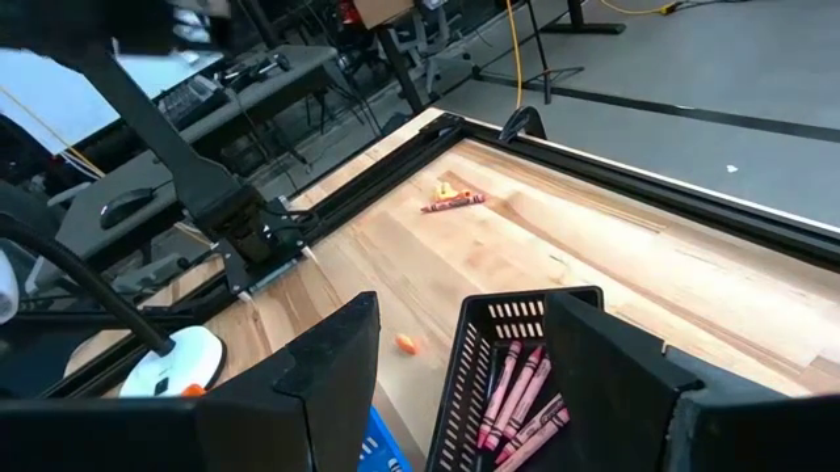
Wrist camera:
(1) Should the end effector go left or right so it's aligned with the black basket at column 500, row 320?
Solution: right
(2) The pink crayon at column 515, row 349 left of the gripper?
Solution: no
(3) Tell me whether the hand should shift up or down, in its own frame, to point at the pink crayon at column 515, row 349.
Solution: down
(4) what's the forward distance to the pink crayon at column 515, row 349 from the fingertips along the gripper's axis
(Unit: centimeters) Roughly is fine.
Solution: about 21 centimeters
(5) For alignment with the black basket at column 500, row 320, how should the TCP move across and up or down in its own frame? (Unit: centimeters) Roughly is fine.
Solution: right by 5 centimeters, then down by 14 centimeters
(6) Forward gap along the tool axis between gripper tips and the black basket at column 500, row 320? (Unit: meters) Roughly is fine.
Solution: about 0.22 meters
